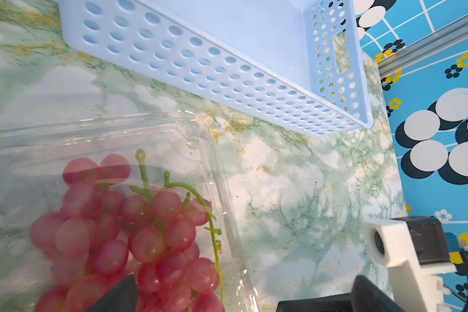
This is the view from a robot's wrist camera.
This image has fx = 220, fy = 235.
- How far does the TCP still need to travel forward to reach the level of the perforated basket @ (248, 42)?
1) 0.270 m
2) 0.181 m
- 1
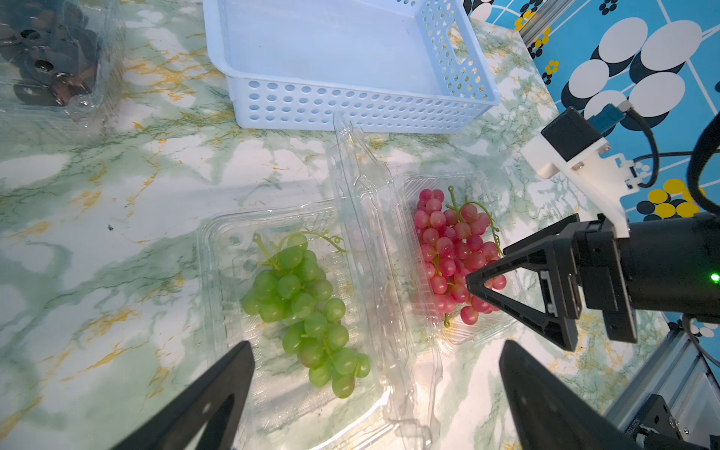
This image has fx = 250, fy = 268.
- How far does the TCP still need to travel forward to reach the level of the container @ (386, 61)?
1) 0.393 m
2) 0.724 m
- 1
